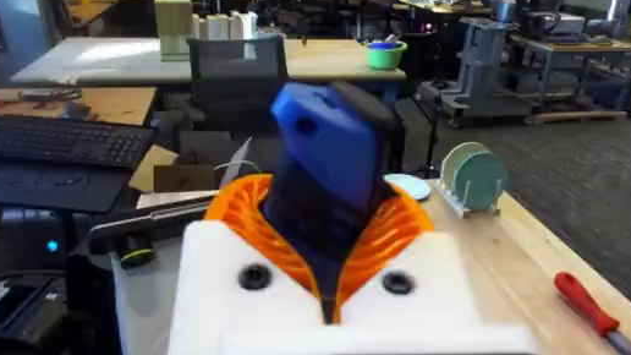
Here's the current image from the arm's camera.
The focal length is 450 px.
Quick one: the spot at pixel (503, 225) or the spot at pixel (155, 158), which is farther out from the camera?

The spot at pixel (155, 158)

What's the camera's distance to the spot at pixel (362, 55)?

About 2.74 m

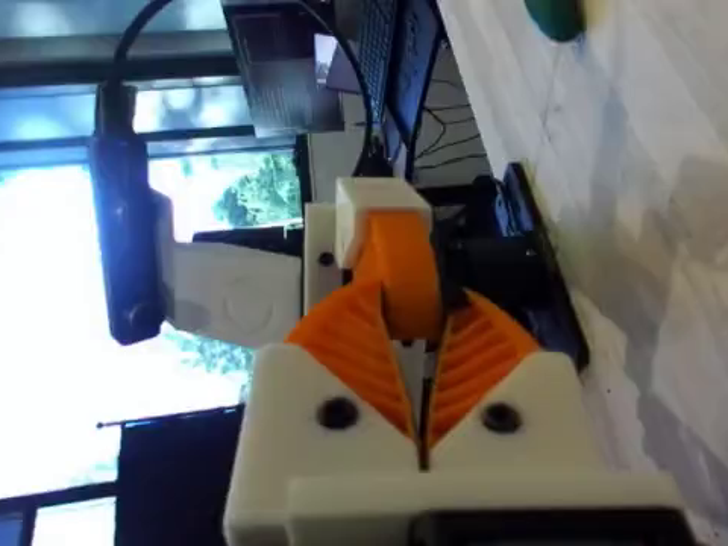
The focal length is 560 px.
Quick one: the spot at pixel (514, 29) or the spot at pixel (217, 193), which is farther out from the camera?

The spot at pixel (217, 193)

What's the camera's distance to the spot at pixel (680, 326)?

About 0.28 m

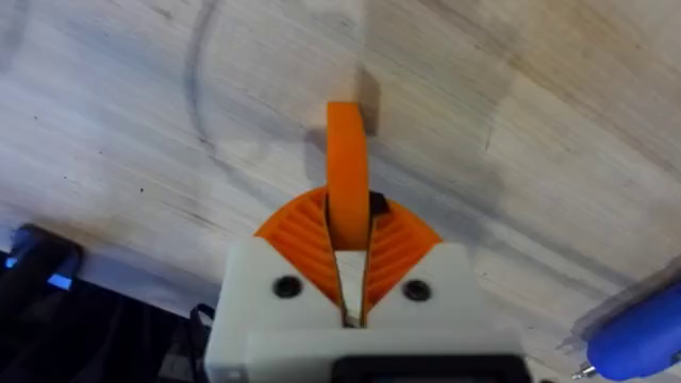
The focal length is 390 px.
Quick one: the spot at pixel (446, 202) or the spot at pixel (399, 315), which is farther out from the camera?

The spot at pixel (446, 202)

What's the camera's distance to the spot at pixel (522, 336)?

About 0.35 m

